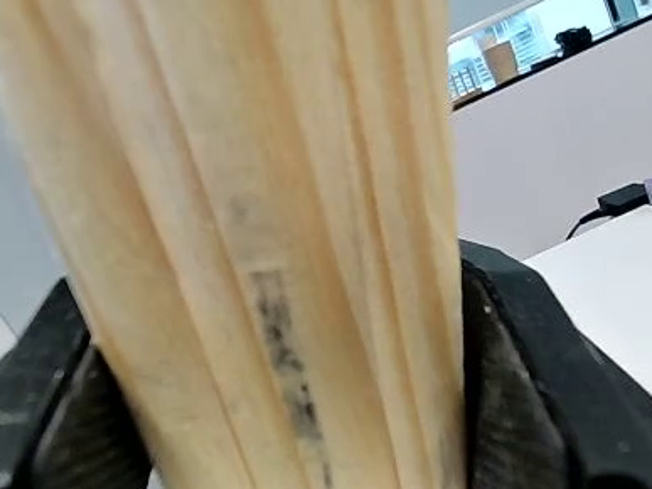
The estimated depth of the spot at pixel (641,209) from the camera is 949 millimeters.
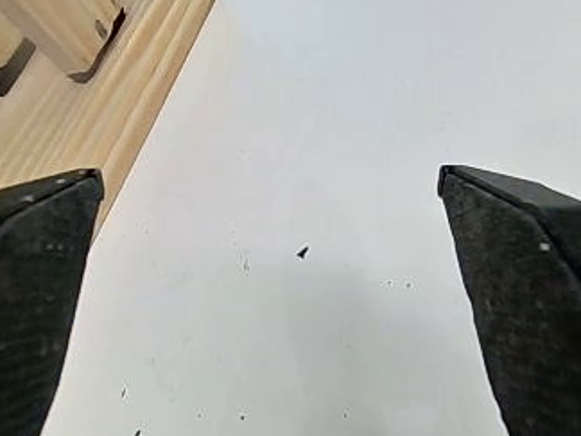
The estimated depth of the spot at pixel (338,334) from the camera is 142 millimeters.
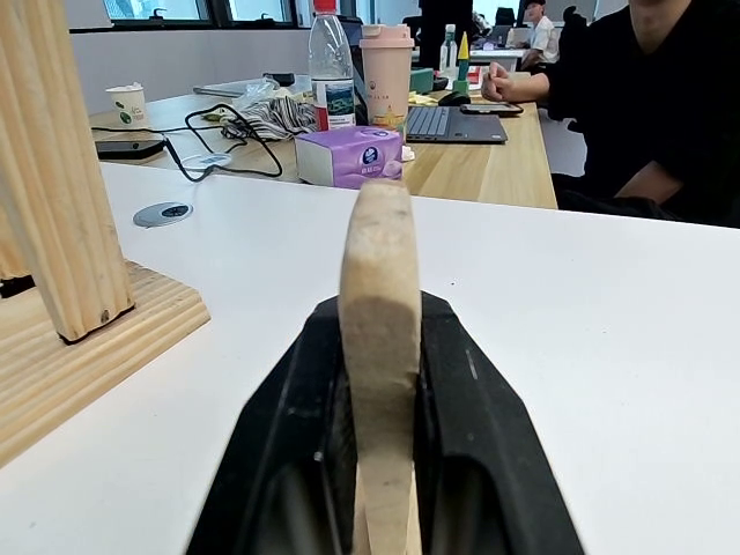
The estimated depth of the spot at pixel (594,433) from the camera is 157 millimeters.
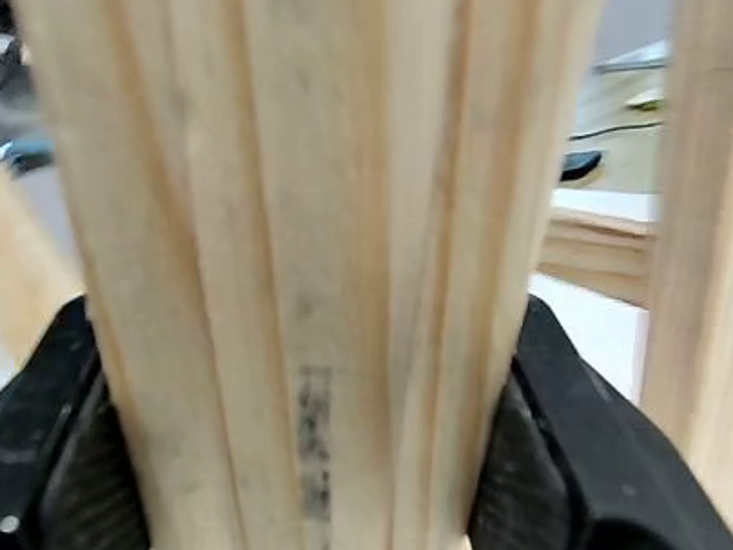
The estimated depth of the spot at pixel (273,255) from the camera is 54 millimeters.
